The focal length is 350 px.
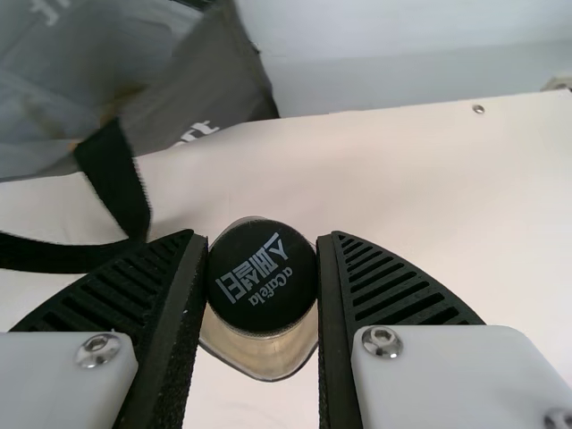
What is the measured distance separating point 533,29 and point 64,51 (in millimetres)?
752

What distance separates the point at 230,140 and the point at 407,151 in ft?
0.689

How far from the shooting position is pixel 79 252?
27.3cm

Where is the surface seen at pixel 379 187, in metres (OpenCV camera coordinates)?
(0.104, -0.024, 0.389)

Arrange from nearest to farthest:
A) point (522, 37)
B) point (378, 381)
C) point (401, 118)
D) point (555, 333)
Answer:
1. point (378, 381)
2. point (555, 333)
3. point (401, 118)
4. point (522, 37)

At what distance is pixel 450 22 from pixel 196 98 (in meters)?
0.516

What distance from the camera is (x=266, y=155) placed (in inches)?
15.47

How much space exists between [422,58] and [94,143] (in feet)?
2.073

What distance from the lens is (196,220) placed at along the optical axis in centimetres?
35.0

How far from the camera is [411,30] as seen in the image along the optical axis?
1.898 feet

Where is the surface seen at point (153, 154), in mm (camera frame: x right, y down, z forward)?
(-145, -60, 379)

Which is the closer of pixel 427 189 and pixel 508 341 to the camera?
pixel 508 341

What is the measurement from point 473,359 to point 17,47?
45.3cm

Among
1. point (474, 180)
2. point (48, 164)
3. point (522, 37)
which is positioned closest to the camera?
point (48, 164)

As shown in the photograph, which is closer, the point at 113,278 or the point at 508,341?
the point at 508,341

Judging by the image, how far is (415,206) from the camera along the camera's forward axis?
38.3 cm

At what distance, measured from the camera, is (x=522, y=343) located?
0.217 ft

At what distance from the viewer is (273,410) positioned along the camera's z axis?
0.927ft

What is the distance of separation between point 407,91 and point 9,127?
2.128 feet

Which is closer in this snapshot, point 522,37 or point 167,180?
point 167,180

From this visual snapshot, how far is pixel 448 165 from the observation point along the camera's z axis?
412 mm

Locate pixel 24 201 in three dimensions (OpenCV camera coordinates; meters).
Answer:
(-0.258, -0.007, 0.341)

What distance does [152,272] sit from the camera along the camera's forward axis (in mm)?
100
